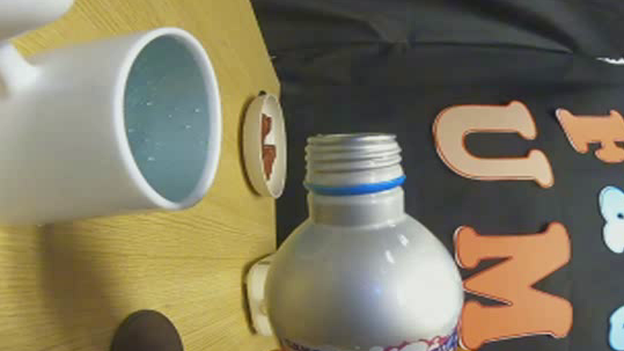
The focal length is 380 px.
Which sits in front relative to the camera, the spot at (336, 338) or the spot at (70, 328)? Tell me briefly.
The spot at (336, 338), by the look of it.
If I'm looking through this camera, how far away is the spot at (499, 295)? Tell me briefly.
Roughly 26.4 inches.
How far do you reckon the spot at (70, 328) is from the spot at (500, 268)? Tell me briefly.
Approximately 29.8 inches.
